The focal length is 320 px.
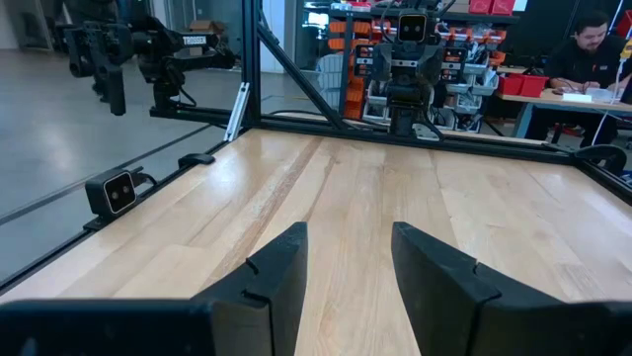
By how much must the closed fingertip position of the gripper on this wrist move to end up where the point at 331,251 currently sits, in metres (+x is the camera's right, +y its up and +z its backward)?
(0.005, -0.062, -0.250)

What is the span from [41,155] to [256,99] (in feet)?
8.772

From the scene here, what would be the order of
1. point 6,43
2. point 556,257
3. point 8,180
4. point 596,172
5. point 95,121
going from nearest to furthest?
point 556,257 < point 596,172 < point 8,180 < point 95,121 < point 6,43

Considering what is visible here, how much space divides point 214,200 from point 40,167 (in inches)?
104.34

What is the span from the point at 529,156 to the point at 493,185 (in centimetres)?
20.5

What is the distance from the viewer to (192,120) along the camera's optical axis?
31.74 inches

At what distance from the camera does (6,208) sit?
1.857 meters

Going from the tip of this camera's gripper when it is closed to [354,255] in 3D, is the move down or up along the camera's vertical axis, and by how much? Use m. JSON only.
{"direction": "down", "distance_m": 0.066}

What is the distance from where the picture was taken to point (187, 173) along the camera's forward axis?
52.2 centimetres

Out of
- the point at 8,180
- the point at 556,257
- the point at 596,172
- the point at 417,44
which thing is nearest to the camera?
the point at 556,257

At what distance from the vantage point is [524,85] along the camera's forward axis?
2.005 metres

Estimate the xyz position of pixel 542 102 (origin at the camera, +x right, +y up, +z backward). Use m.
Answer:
(1.416, 0.487, -1.988)

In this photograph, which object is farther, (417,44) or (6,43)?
(6,43)

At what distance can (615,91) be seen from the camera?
2.051m

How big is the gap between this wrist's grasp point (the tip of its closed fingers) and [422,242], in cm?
2.9

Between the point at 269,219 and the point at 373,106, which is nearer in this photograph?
the point at 269,219

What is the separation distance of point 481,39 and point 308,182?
2.013m

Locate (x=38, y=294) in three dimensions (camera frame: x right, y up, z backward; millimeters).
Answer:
(-246, -101, -278)

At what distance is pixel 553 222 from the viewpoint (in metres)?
0.450

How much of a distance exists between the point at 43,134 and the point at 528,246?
146.03 inches

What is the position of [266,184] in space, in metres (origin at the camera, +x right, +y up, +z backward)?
(-0.081, -0.007, -0.502)

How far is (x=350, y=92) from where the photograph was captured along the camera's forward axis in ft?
8.693

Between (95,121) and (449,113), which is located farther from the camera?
(95,121)

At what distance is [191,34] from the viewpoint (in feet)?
2.536

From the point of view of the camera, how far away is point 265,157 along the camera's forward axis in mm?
608

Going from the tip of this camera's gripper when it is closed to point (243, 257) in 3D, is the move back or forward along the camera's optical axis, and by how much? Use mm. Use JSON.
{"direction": "forward", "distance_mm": 232}

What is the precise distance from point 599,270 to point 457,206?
0.174 meters
